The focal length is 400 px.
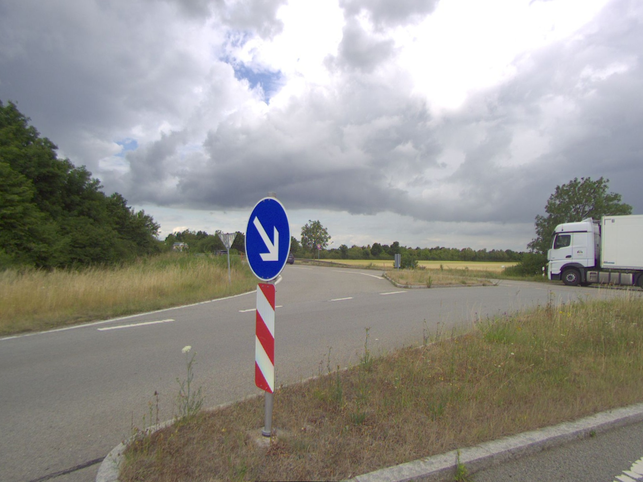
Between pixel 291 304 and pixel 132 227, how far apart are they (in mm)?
29652

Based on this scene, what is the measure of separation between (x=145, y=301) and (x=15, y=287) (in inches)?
128

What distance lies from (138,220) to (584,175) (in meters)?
39.5

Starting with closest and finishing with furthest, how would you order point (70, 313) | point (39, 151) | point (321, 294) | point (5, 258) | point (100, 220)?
1. point (70, 313)
2. point (321, 294)
3. point (5, 258)
4. point (39, 151)
5. point (100, 220)

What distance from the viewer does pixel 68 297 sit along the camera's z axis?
1062 cm

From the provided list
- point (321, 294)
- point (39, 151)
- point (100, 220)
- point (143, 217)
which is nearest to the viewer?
point (321, 294)

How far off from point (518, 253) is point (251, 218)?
41.5 meters

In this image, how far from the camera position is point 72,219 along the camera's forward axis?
24082 mm

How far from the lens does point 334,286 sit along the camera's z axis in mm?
15481

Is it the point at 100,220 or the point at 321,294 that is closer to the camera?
the point at 321,294

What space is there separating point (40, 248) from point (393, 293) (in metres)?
18.4

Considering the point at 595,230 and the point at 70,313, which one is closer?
the point at 70,313

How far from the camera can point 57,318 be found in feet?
27.9

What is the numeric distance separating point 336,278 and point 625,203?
2967cm

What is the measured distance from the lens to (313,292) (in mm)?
13621

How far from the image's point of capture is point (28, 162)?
70.6 feet

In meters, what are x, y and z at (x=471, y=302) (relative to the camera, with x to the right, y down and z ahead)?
(4.31, 1.70, 11.62)

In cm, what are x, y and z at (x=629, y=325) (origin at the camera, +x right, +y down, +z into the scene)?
(528, 140, 705)

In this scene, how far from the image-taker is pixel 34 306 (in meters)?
9.63

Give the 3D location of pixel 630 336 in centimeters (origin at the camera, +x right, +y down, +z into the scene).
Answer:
(483, 143, 641)

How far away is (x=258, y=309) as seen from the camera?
9.65 meters

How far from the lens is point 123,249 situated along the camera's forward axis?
88.6ft

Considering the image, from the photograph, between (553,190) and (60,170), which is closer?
(60,170)
